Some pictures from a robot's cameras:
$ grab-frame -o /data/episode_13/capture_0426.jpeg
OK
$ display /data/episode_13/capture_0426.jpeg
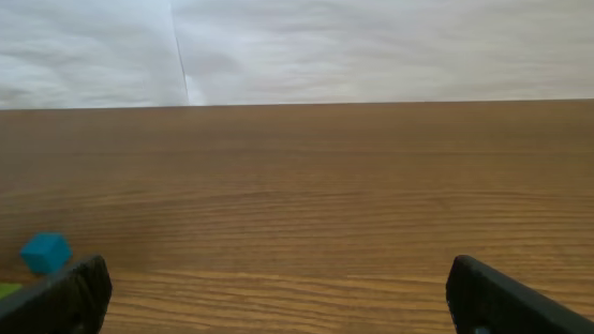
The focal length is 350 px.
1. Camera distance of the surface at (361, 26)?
21.8 inches
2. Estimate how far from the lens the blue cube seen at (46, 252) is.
12.1 inches
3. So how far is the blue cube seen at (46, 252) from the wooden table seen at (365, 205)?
12.6 inches
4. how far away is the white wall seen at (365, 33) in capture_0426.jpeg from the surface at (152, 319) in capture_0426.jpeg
19.4 inches
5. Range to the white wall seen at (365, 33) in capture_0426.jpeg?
22.1 inches
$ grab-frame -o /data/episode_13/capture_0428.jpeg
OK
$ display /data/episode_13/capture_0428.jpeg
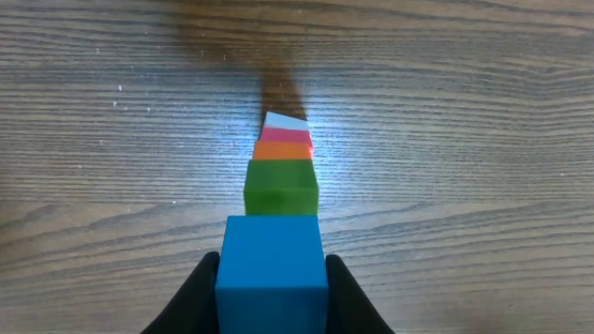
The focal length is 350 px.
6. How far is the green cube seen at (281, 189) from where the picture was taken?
4.8 inches
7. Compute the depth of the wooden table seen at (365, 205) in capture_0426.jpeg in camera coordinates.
15.5 inches
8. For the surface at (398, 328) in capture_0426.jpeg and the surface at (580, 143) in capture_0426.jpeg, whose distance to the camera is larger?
the surface at (580, 143) in capture_0426.jpeg
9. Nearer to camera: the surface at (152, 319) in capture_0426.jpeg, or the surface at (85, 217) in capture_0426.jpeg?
the surface at (152, 319) in capture_0426.jpeg
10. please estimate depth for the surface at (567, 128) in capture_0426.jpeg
20.8 inches
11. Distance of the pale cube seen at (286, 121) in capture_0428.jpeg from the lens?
8.1 inches
